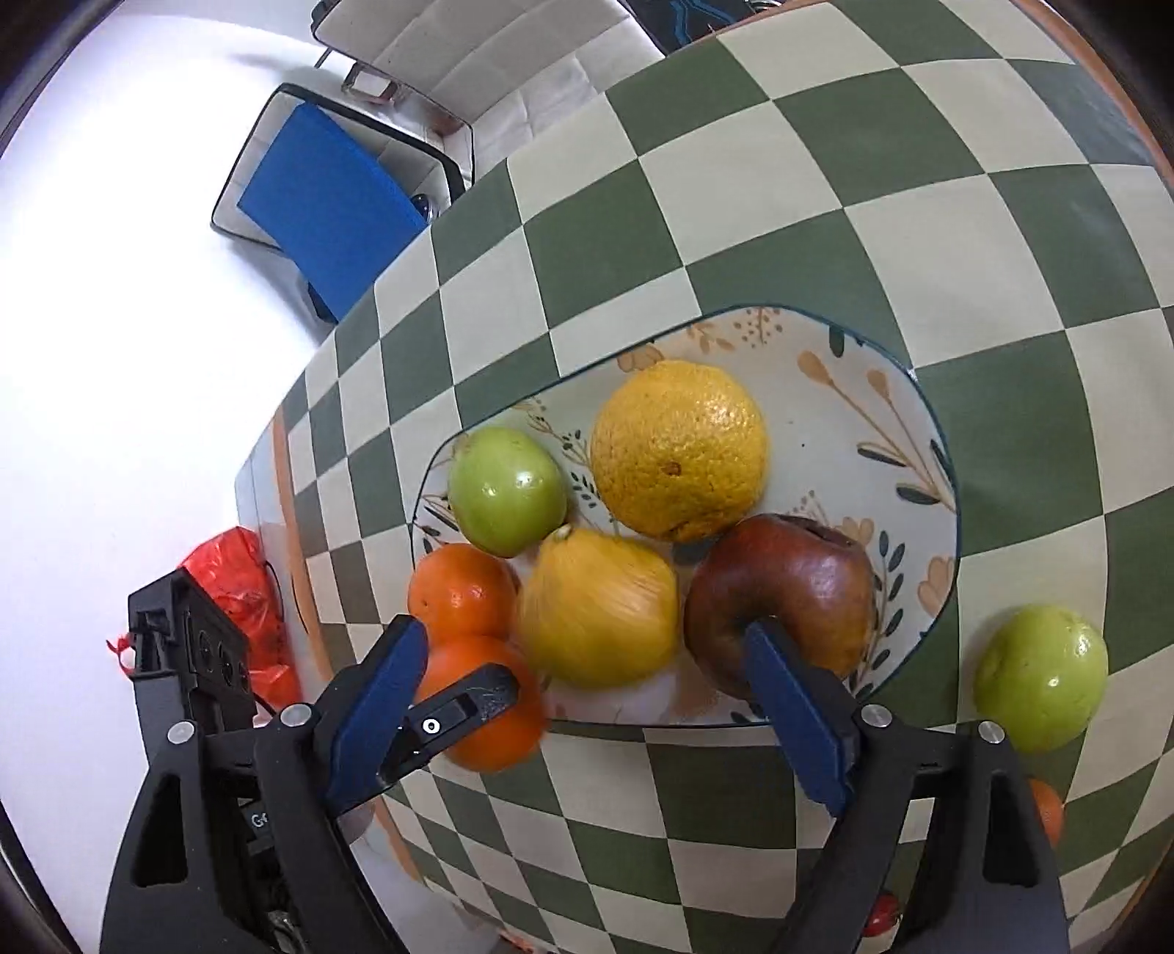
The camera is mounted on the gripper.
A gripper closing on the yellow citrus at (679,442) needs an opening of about 5.5 cm.
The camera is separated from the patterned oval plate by 13.9 cm.
